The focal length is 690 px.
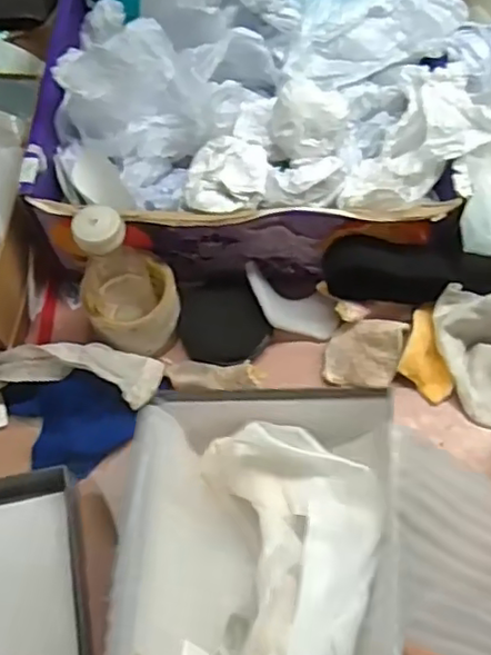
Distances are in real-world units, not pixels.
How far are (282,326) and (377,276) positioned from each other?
0.10m

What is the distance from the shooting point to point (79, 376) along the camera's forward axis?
65.6cm

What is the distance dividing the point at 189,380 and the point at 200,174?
0.628 feet

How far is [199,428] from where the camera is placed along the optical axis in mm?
535

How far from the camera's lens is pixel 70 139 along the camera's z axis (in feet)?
2.24

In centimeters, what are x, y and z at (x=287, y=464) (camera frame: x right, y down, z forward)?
(2.8, 9.3, 47.0)

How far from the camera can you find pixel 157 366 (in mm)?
673

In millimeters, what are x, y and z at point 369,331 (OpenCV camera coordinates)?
(119, 4, 657)

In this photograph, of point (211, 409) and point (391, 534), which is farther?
point (211, 409)

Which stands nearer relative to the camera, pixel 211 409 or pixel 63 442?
pixel 211 409

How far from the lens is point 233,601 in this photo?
0.51 meters

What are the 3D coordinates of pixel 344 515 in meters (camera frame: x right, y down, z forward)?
(0.064, 0.122, 0.447)

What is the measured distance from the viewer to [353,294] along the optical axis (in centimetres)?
66.8

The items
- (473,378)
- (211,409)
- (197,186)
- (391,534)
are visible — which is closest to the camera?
(391,534)

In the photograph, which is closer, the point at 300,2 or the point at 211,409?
the point at 211,409

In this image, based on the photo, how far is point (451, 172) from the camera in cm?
60.4

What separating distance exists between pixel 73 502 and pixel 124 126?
35.9 cm

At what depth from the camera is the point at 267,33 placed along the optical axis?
27.97 inches

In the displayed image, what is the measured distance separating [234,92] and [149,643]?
1.451 feet

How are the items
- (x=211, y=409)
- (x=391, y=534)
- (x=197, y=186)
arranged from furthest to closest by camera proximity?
(x=197, y=186)
(x=211, y=409)
(x=391, y=534)

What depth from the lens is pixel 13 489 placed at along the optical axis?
0.64 meters

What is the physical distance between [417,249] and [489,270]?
0.227ft

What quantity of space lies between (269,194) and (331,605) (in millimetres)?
345
